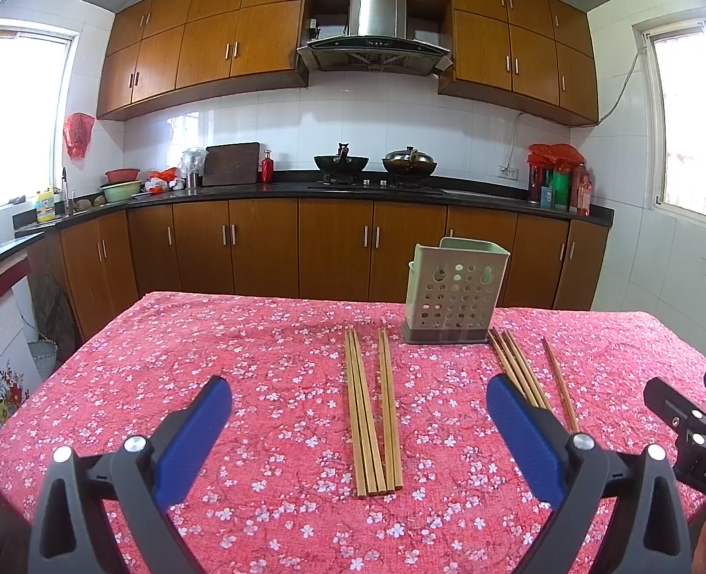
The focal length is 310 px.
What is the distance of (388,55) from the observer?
1.371 meters

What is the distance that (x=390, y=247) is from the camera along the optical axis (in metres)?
1.536

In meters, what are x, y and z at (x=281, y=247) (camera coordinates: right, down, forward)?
(-0.371, -0.203, 1.547)

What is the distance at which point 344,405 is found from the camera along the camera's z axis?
0.300 m

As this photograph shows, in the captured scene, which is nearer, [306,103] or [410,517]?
[410,517]

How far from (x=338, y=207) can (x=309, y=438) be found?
52.26 inches

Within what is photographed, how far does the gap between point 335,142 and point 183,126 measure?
1.184 meters

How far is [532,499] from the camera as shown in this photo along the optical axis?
0.176m

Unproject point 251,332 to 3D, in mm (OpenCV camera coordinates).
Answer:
(-146, 65, 418)

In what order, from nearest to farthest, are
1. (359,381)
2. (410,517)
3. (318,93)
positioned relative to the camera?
(410,517)
(359,381)
(318,93)

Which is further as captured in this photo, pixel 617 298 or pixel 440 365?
pixel 617 298

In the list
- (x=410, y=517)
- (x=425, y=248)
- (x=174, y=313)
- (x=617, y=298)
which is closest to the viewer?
(x=410, y=517)

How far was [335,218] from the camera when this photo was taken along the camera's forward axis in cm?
149.0

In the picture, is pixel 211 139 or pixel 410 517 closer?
pixel 410 517

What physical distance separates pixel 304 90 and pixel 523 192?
5.563ft

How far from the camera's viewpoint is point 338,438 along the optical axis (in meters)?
0.257

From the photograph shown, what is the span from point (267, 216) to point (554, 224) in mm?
1580

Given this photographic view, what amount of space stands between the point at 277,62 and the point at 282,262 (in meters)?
1.169

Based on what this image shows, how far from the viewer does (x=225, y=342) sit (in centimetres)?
39.3

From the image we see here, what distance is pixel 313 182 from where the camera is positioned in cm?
190.8

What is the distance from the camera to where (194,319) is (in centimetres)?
44.5

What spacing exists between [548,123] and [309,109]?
5.760 feet

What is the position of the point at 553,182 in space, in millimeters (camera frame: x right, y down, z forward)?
(1367, -727, 1686)
